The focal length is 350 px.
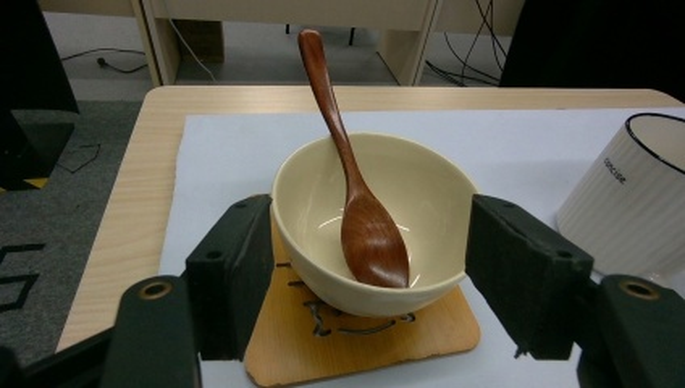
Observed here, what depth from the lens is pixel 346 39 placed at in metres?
2.296

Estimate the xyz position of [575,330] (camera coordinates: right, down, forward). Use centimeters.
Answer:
(4.7, 2.7, 7.0)

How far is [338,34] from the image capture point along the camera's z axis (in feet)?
7.653

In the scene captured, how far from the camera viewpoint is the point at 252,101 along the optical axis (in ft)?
1.368

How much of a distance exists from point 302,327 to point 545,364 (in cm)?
14.7

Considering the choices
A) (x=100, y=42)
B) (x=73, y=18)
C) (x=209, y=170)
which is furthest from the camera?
(x=73, y=18)

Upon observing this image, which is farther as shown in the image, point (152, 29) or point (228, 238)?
point (152, 29)

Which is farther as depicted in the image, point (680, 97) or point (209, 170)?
point (680, 97)

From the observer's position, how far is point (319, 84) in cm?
23.3

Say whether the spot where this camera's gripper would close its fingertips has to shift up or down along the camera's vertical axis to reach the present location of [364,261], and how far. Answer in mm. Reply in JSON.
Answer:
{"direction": "down", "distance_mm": 30}

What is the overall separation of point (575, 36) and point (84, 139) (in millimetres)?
1902

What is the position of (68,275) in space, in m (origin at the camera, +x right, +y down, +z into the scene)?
(-0.711, 0.211, 0.904)

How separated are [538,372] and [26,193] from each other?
1.408 m

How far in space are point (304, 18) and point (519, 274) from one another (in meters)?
1.616

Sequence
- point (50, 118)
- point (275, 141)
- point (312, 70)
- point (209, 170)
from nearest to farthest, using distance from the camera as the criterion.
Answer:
point (312, 70) → point (209, 170) → point (275, 141) → point (50, 118)

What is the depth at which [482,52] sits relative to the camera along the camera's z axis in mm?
2361

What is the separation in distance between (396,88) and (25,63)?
1171 mm

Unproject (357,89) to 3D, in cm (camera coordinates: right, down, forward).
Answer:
(2.2, -14.0, 46.7)

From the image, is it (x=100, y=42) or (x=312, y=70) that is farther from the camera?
(x=100, y=42)

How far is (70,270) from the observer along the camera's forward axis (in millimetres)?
914

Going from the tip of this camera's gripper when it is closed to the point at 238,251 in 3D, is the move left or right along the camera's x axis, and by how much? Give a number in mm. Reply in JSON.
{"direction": "left", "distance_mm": 31}

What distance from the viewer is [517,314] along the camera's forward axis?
0.259 feet

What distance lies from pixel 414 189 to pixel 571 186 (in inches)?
7.64

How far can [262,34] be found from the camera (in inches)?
86.30

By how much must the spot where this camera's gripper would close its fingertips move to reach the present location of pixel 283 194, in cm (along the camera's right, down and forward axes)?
(-4.3, -0.7, 8.8)

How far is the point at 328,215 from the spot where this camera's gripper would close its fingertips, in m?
0.129

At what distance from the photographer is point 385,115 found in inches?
15.38
